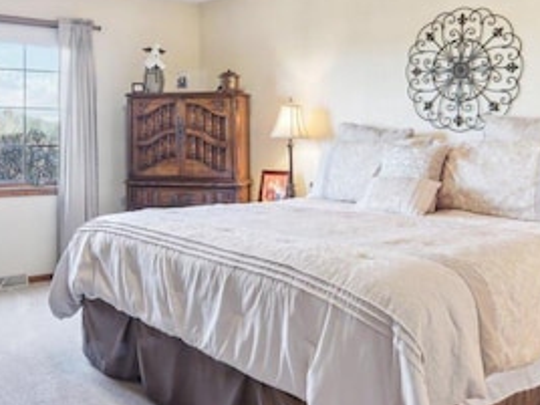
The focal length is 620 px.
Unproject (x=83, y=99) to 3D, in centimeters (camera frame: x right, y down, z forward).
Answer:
(-163, -90, 520)

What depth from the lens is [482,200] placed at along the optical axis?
349 cm

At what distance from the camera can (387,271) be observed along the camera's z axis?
2074 mm

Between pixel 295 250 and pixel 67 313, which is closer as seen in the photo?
pixel 295 250

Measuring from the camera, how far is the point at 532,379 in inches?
102

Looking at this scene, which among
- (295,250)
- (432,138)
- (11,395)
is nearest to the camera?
(295,250)

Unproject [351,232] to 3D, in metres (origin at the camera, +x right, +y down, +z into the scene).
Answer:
(0.35, 0.12, 2.84)

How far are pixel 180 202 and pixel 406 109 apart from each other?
6.76 ft

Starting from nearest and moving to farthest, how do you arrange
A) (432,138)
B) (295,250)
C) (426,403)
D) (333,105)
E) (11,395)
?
(426,403), (295,250), (11,395), (432,138), (333,105)

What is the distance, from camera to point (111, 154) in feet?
18.5

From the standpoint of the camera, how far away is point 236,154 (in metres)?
5.27

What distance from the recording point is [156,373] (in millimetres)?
2927

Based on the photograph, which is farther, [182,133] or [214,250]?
[182,133]

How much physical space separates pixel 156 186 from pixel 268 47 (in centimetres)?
157

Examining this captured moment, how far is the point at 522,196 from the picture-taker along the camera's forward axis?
10.9ft

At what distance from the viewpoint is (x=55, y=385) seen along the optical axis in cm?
310

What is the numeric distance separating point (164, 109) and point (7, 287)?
6.42ft

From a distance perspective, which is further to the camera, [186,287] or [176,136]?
[176,136]

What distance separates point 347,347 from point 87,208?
3779mm

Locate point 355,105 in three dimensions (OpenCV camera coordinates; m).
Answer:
(0.63, -0.74, 4.68)

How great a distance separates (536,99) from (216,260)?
230 centimetres

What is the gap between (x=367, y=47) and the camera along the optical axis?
4.56 meters

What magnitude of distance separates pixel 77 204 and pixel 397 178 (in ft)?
9.42
